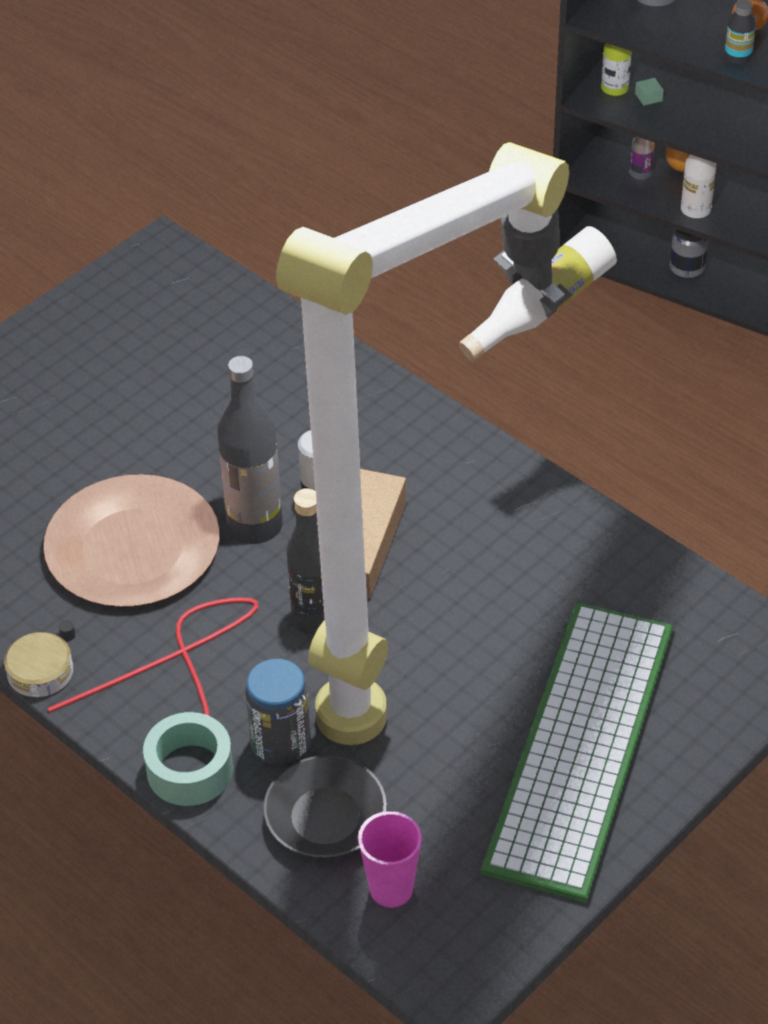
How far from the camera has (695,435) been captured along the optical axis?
13.479 ft

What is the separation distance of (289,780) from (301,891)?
0.493ft

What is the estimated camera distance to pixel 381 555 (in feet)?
9.668

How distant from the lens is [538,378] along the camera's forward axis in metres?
4.217

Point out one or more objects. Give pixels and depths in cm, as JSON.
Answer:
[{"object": "plate", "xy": [131, 540], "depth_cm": 300.2}, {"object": "jar", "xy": [278, 712], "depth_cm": 266.8}]

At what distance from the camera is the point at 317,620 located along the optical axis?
287.1 cm

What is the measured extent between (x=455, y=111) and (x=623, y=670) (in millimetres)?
2230

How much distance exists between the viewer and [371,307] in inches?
171.64

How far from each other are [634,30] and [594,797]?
1.806 m

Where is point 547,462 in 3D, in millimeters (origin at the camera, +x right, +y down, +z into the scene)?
(228, -69, 3091)

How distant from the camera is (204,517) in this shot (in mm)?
3012

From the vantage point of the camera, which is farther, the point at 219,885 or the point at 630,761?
the point at 219,885

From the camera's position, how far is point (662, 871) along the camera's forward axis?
3471 mm

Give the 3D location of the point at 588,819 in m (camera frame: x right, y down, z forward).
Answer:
(0.247, 0.371, 2.672)

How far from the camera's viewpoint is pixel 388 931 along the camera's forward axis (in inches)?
101.92

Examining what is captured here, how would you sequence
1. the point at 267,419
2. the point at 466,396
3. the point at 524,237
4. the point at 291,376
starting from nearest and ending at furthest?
1. the point at 524,237
2. the point at 267,419
3. the point at 291,376
4. the point at 466,396

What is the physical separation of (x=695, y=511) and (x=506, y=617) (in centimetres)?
115.7

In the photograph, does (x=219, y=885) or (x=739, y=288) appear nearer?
(x=219, y=885)
